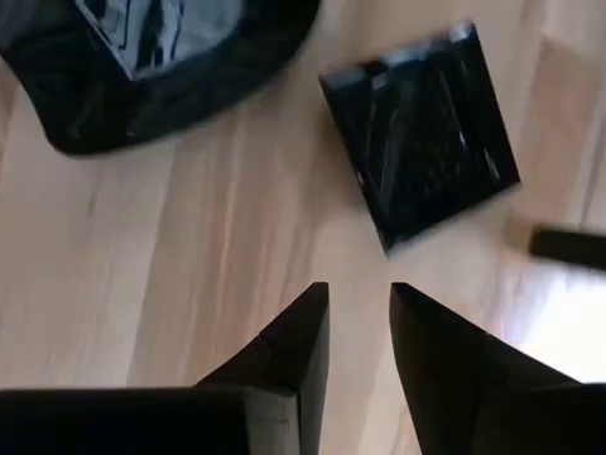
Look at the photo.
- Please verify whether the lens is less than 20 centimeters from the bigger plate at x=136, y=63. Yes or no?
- Yes
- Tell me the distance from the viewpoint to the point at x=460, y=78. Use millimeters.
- 143 millimeters
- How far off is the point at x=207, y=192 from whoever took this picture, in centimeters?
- 13.6 centimeters
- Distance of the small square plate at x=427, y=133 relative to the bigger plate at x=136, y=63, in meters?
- 0.097 meters
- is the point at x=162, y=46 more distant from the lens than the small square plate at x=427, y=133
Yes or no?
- No
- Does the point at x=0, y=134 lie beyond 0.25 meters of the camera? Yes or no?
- No
